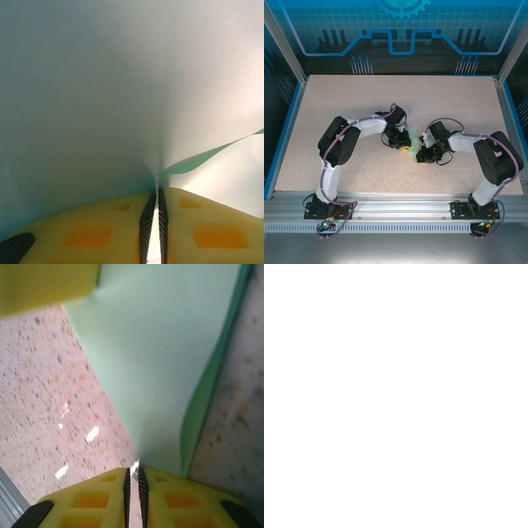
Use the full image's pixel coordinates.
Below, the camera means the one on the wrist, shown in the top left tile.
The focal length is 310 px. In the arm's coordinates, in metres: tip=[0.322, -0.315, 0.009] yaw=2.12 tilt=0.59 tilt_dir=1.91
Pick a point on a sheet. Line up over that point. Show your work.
Sheet: pixel (92, 39)
Where the gripper would land: (151, 200)
Offset right in the image ≈ -0.014 m
Offset up in the image ≈ 0.056 m
Image right, in the arm's axes = (cos(yaw), sin(yaw)) = (cos(2.12), sin(2.12)) = (-0.522, 0.853)
Image up, in the arm's axes = (-sin(yaw), cos(yaw)) = (-0.853, -0.522)
Move = offset right × image right + offset up × image up = -0.014 × (-0.522, 0.853) + 0.056 × (-0.853, -0.522) = (-0.040, -0.041) m
New position = tip + move = (0.322, -0.315) + (-0.040, -0.041) = (0.282, -0.356) m
Distance to move = √((-0.040)² + (-0.041)²) = 0.057 m
Lined up before moving (within 0.02 m)? 0.057 ≥ 0.02, so no
